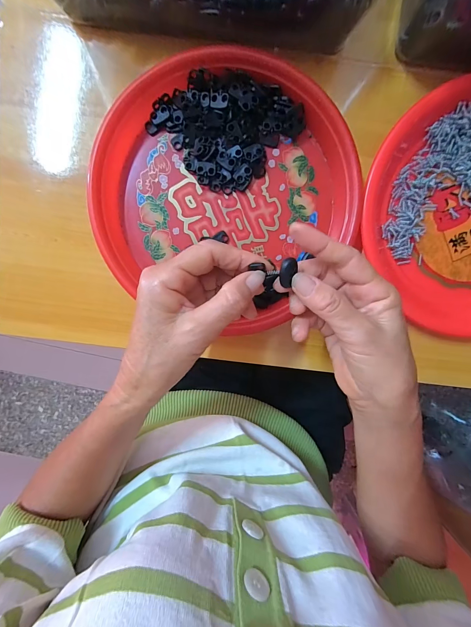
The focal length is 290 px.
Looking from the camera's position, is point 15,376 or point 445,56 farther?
point 15,376

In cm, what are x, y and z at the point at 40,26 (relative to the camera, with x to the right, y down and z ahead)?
(-18.4, -27.1, 27.7)

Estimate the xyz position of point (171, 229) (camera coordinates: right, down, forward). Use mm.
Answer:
(-64, -84, 289)

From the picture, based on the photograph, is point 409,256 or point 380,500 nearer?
point 380,500

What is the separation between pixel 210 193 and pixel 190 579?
11.61 inches

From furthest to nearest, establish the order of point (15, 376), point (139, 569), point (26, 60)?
1. point (15, 376)
2. point (26, 60)
3. point (139, 569)

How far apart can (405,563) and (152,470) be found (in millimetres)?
250

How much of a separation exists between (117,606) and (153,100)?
0.359 m

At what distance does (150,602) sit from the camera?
15.3 cm

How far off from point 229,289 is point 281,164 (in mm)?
165

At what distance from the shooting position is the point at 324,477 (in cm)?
37.9

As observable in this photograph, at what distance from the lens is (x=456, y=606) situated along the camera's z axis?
23.3cm

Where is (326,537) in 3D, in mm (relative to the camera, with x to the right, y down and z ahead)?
(72, 177, 231)

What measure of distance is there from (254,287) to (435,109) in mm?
242

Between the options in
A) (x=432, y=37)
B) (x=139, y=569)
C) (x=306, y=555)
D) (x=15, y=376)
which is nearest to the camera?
(x=139, y=569)

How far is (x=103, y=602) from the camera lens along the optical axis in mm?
153

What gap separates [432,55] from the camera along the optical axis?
0.252 meters

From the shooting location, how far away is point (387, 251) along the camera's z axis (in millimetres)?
291

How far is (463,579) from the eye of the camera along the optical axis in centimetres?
51.1

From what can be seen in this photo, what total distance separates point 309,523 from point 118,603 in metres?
0.154

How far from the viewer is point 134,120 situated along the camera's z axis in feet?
0.858

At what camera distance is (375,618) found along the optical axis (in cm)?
18.1

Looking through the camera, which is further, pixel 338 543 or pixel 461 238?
pixel 461 238
